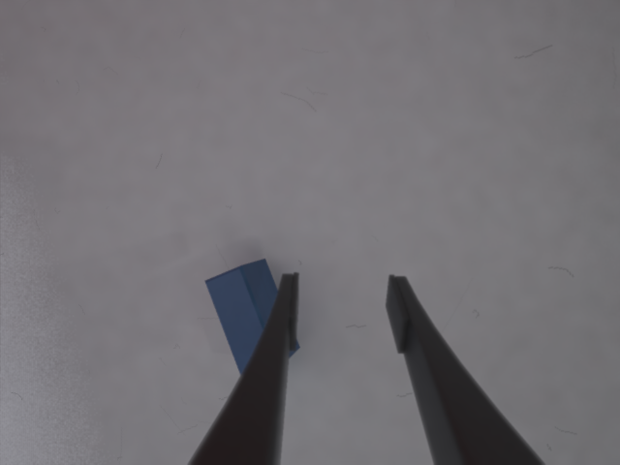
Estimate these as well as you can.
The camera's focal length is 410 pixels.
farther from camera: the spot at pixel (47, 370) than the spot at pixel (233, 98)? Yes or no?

yes

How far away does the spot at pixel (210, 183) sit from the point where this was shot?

About 8.6 inches from the camera.

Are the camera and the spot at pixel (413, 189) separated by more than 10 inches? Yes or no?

no

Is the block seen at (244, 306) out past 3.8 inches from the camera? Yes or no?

yes

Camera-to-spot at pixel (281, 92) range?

It's 8.0 inches away.

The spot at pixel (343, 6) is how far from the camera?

The depth is 7.6 inches.

